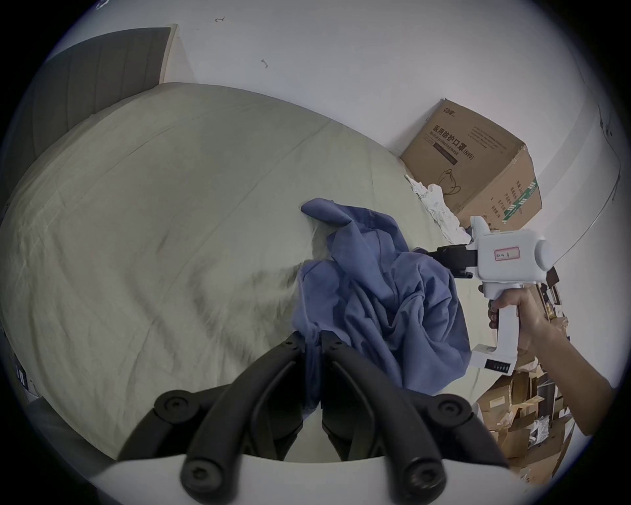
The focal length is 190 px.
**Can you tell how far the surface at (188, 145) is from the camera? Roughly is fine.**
0.26 m

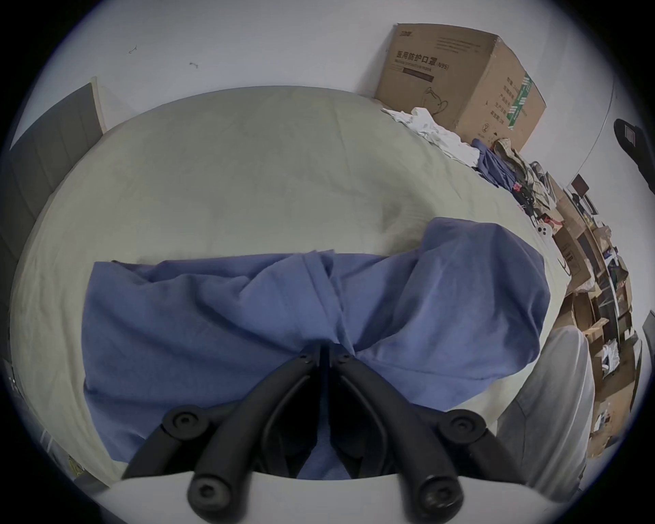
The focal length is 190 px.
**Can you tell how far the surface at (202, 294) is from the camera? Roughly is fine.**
0.12 m

